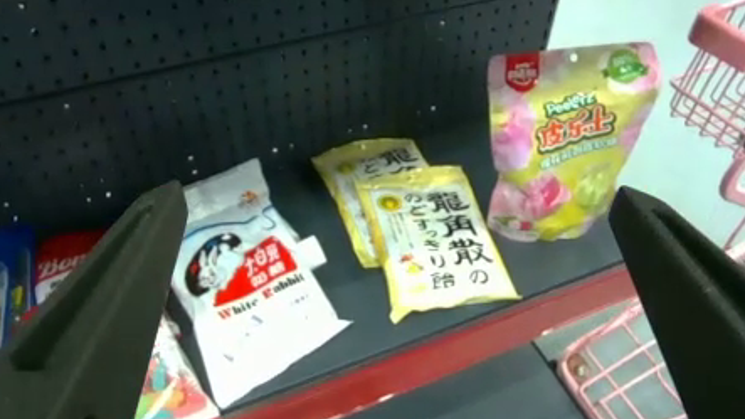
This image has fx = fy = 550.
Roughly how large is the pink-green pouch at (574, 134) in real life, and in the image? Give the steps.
True span: about 20.3 cm
Endpoints: (574, 47), (574, 238)
Span in the image = 238 - 47 = 191 px
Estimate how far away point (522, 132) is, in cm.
52.7
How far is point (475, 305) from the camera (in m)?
0.544
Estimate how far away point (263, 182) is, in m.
0.592
